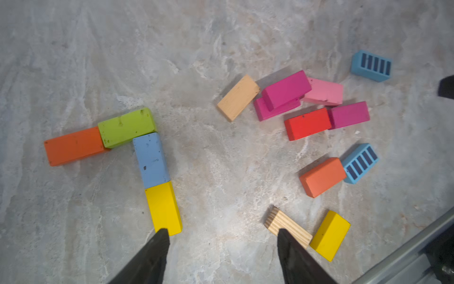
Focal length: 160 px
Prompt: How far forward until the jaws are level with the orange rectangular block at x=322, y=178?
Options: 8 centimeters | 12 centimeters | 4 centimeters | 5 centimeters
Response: 12 centimeters

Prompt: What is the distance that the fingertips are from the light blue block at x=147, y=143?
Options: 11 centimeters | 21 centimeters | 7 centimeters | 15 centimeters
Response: 15 centimeters

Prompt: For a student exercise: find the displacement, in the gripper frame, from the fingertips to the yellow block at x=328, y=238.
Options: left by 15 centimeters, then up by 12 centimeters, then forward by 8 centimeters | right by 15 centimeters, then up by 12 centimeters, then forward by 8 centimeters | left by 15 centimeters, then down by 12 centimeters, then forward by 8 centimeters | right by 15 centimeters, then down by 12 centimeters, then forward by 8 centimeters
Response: right by 15 centimeters, then down by 12 centimeters, then forward by 8 centimeters

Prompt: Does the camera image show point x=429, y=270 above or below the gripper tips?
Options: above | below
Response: below

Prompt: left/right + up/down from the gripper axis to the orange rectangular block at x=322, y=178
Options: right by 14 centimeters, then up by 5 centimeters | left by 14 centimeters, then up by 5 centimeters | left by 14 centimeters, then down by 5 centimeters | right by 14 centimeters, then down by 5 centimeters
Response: right by 14 centimeters, then down by 5 centimeters

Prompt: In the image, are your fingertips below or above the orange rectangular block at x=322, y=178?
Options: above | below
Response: below

